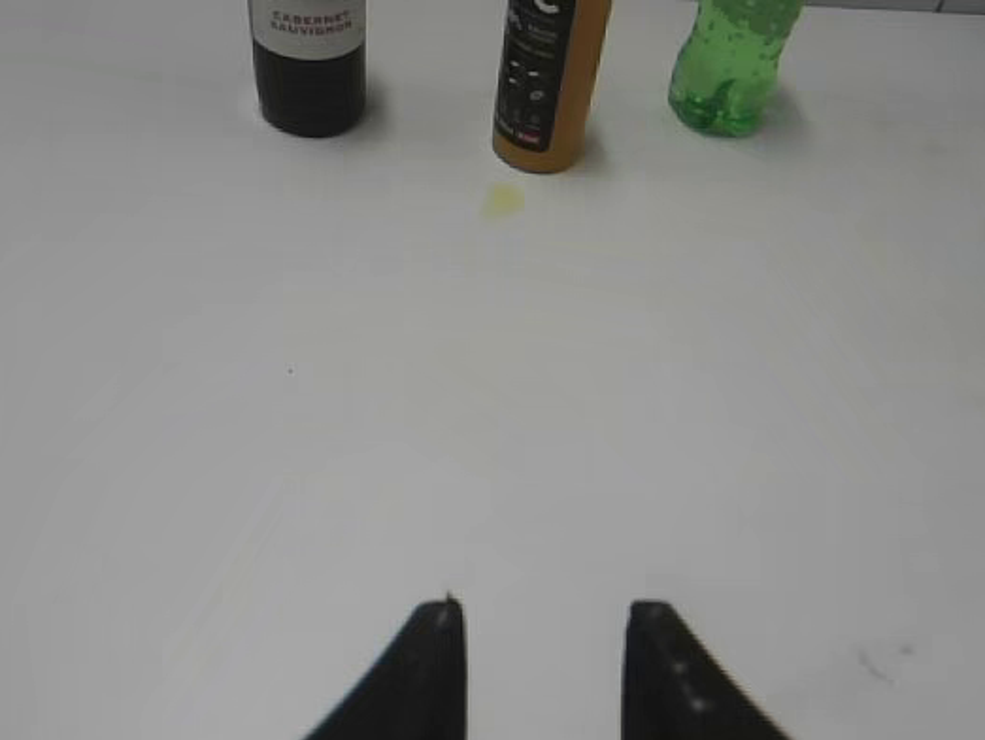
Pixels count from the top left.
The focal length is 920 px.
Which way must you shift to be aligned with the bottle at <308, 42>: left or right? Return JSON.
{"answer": "left"}
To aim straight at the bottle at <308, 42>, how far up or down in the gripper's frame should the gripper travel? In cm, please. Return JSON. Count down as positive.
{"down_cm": -8.9}
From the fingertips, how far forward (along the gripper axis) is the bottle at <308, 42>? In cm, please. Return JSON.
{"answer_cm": 41.1}
